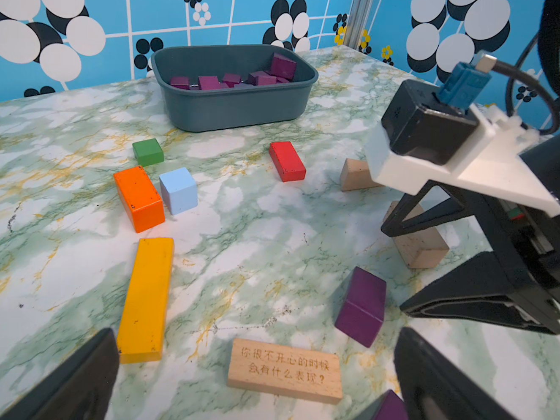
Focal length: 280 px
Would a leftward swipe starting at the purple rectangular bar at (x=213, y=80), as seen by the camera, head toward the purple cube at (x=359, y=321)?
no
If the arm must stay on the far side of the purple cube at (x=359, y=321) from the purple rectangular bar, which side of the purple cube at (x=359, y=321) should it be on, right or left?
right
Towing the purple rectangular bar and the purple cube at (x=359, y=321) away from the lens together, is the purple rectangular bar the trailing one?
no
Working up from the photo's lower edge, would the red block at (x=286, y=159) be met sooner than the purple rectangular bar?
yes
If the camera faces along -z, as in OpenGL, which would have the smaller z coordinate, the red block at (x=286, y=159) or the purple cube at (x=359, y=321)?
the red block
